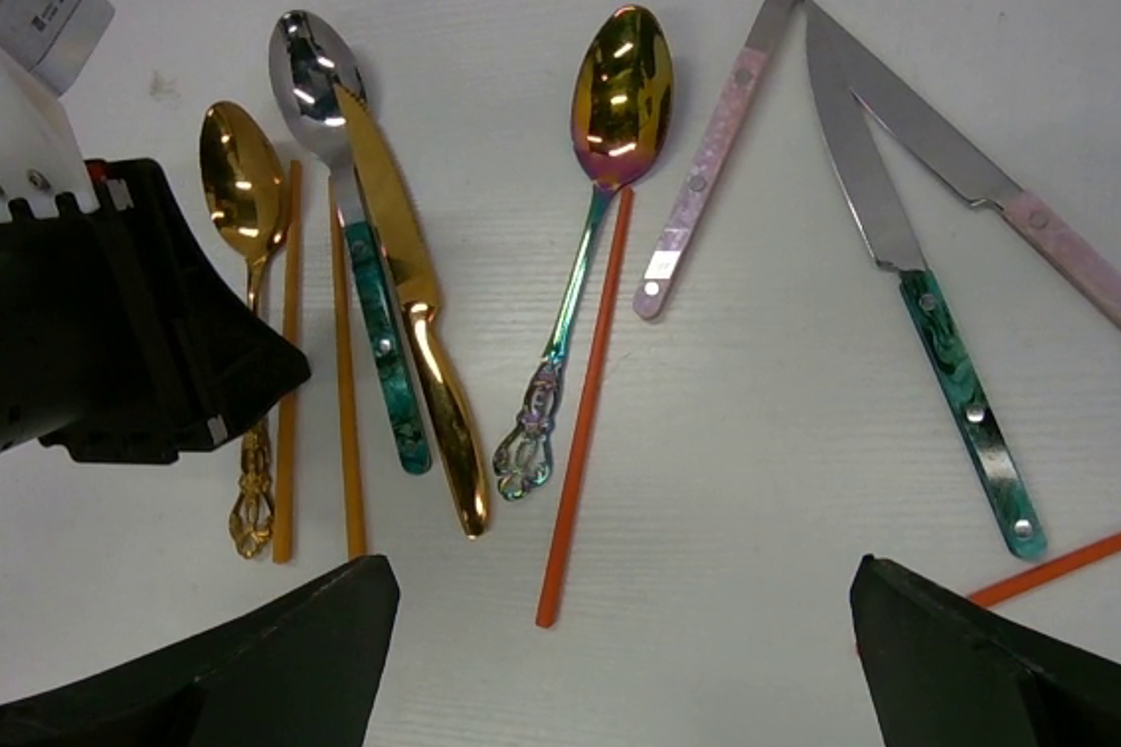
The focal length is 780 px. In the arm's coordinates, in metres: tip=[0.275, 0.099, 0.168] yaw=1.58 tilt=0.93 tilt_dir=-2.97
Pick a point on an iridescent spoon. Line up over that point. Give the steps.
Iridescent spoon: pixel (619, 93)
Spot straight below the gripper: (711, 539)
Offset right in the picture ~ -0.030 m
Offset up in the picture ~ 0.174 m
Picture right, in the arm's axes = (cos(yaw), sin(yaw)) = (cos(1.58), sin(1.58)) = (-0.009, 1.000)
Picture up, in the arm's axes = (-sin(yaw), cos(yaw)) = (-1.000, -0.009)
Move = offset right * picture right + offset up * picture up = -0.030 * (-0.009, 1.000) + 0.174 * (-1.000, -0.009) = (-0.174, -0.032) m
New position = tip + move = (0.275, 0.099) + (-0.174, -0.032) = (0.101, 0.067) m
Distance to move = sqrt((-0.174)**2 + (-0.032)**2) = 0.177 m
Lined up already (within 0.02 m)? 0.177 >= 0.02, so no
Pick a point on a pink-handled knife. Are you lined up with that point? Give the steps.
Pink-handled knife: pixel (1100, 269)
Spot straight below the gripper: (711, 539)
Offset right in the picture ~ 0.145 m
Offset up in the picture ~ 0.099 m
Picture right, in the arm's axes = (cos(yaw), sin(yaw)) = (cos(1.58), sin(1.58)) = (-0.009, 1.000)
Picture up, in the arm's axes = (-sin(yaw), cos(yaw)) = (-1.000, -0.009)
Move = offset right * picture right + offset up * picture up = 0.145 * (-0.009, 1.000) + 0.099 * (-1.000, -0.009) = (-0.100, 0.144) m
New position = tip + move = (0.275, 0.099) + (-0.100, 0.144) = (0.175, 0.243) m
Distance to move = sqrt((-0.100)**2 + 0.144**2) = 0.175 m
Lined up (within 0.02 m)? 0.175 >= 0.02, so no
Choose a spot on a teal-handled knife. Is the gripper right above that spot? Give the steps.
Teal-handled knife: pixel (942, 350)
Spot straight below the gripper: (711, 539)
Offset right in the picture ~ 0.089 m
Offset up in the picture ~ 0.071 m
Picture right, in the arm's axes = (cos(yaw), sin(yaw)) = (cos(1.58), sin(1.58)) = (-0.009, 1.000)
Picture up, in the arm's axes = (-sin(yaw), cos(yaw)) = (-1.000, -0.009)
Move = offset right * picture right + offset up * picture up = 0.089 * (-0.009, 1.000) + 0.071 * (-1.000, -0.009) = (-0.072, 0.088) m
New position = tip + move = (0.275, 0.099) + (-0.072, 0.088) = (0.203, 0.187) m
Distance to move = sqrt((-0.072)**2 + 0.088**2) = 0.114 m
Lined up (within 0.02 m)? 0.114 >= 0.02, so no
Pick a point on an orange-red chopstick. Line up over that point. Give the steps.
Orange-red chopstick: pixel (584, 410)
Spot straight below the gripper: (711, 539)
Offset right in the picture ~ -0.052 m
Offset up in the picture ~ 0.053 m
Picture right, in the arm's axes = (cos(yaw), sin(yaw)) = (cos(1.58), sin(1.58)) = (-0.009, 1.000)
Picture up, in the arm's axes = (-sin(yaw), cos(yaw)) = (-1.000, -0.009)
Move = offset right * picture right + offset up * picture up = -0.052 * (-0.009, 1.000) + 0.053 * (-1.000, -0.009) = (-0.053, -0.052) m
New position = tip + move = (0.275, 0.099) + (-0.053, -0.052) = (0.222, 0.047) m
Distance to move = sqrt((-0.053)**2 + (-0.052)**2) = 0.074 m
Lined up already (within 0.02 m)? 0.074 >= 0.02, so no
